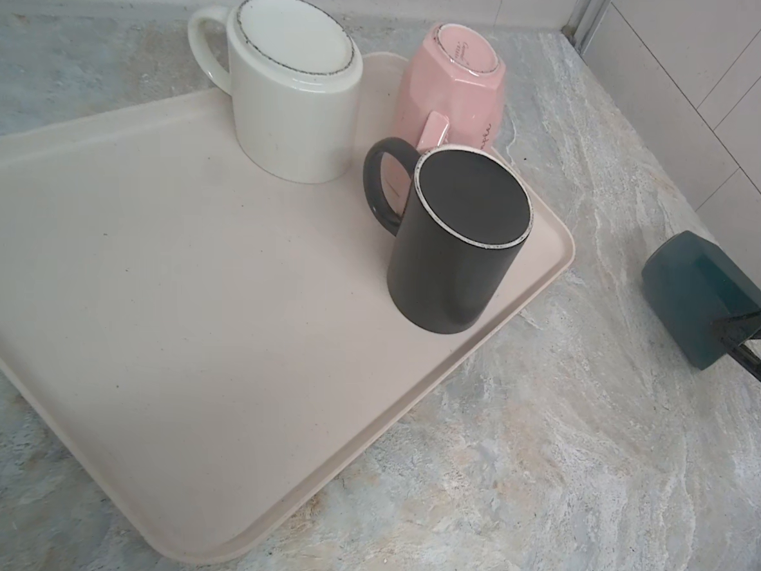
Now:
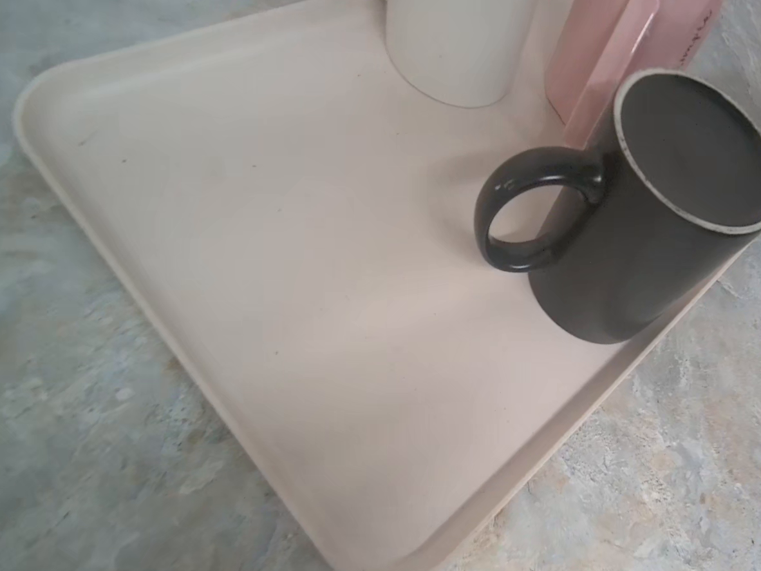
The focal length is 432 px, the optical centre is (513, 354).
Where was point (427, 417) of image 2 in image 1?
[254, 433]
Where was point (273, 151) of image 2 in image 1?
[123, 222]
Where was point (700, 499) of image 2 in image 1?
[493, 485]
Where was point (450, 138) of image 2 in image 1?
[291, 209]
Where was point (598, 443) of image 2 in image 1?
[408, 446]
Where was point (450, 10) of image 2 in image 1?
[279, 117]
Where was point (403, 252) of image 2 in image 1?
[241, 302]
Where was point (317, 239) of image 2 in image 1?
[161, 293]
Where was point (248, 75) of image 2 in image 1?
[103, 159]
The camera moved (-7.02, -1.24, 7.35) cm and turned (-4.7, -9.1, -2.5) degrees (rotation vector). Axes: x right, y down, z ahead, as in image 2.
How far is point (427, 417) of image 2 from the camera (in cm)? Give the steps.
In image 1: (254, 433)
Lens distortion: small
Corrected for the turn = (254, 433) rotated by (4.7, 9.1, 2.5) degrees = (340, 383)
Disparity in x = 340 - 427 = -87 px
Pixels from centre = 340 - 513 = -173 px
Depth = (focal length · move right - pixels from centre · move ahead) / disparity = (432 · (-7.02) - (-173) · 7.35) / (-87) = (-3032.64 - (-1271.55)) / (-87) = -1761.09 / (-87) = 20.2 cm
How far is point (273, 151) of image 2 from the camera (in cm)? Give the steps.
In image 1: (123, 222)
Lens distortion: small, but non-square pixels can throw off triangulation
Depth by eye ≈ 22.2 cm
